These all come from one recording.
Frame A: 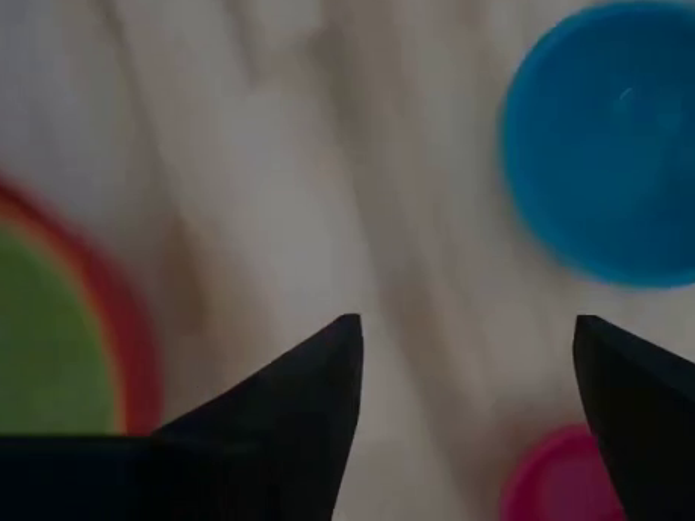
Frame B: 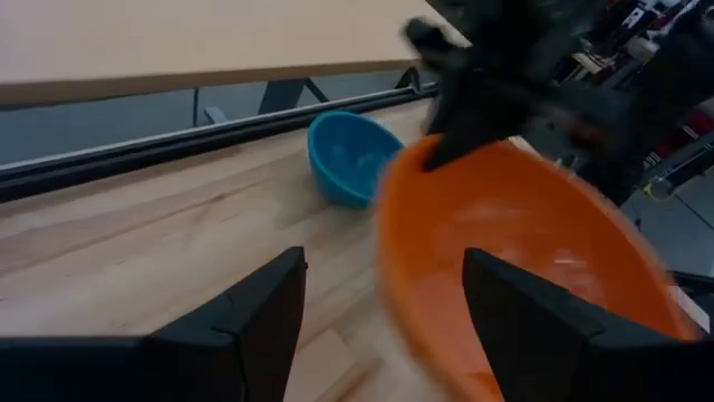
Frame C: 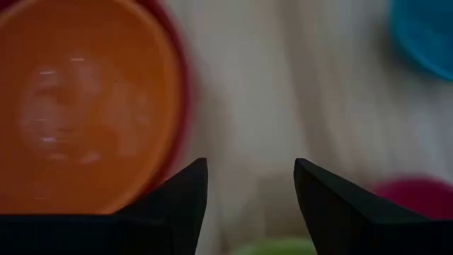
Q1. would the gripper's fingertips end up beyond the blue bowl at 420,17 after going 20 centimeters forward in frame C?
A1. Yes.

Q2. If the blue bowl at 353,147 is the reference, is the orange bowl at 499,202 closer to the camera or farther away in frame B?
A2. closer

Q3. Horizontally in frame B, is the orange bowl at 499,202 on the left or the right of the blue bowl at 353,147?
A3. right

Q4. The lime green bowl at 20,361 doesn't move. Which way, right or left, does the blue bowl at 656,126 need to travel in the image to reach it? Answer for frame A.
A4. left

